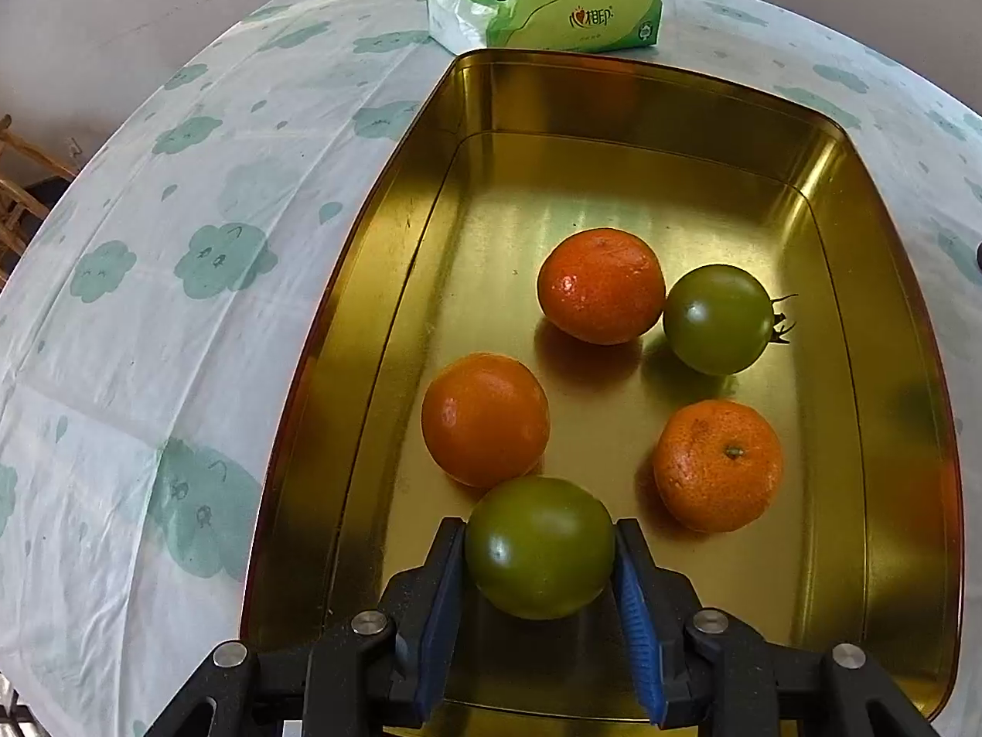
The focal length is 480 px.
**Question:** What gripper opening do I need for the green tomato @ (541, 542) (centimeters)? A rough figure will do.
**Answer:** 3 cm

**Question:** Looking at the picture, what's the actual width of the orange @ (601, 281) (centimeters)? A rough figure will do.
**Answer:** 4 cm

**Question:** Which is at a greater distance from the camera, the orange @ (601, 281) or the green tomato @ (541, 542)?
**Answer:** The orange

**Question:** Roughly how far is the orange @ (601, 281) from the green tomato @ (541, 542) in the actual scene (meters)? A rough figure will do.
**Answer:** 0.08 m

